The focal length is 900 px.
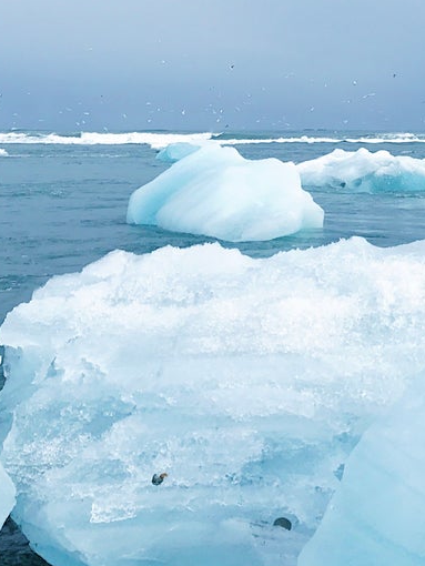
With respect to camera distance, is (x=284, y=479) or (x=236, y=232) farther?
(x=236, y=232)

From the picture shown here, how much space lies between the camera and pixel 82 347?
21.2ft

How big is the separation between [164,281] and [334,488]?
3.67m

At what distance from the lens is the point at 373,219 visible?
21.3 m

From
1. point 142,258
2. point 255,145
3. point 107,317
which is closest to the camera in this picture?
point 107,317

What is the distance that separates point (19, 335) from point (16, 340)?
0.06m

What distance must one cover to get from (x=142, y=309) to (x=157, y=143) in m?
70.4

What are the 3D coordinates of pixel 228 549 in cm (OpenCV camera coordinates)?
(9, 132, 474)

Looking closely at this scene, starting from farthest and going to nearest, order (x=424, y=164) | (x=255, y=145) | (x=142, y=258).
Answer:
(x=255, y=145) → (x=424, y=164) → (x=142, y=258)

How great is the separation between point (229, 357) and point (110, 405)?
79 cm

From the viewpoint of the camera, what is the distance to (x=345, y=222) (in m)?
20.7

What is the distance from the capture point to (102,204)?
80.1ft

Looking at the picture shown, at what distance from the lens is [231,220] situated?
696 inches

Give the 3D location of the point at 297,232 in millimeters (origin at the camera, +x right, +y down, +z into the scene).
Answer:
(1783, -1056, 18821)

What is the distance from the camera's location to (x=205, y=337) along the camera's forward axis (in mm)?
6237

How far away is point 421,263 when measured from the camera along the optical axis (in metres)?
8.04

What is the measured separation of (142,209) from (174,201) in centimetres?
119

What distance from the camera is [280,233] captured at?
17.9 metres

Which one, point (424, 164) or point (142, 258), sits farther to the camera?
point (424, 164)

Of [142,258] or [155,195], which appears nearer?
[142,258]

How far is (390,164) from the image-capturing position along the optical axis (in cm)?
3051

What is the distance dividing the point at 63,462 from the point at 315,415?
4.82 feet

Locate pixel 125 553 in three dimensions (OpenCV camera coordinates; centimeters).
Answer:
(-42, 133, 476)
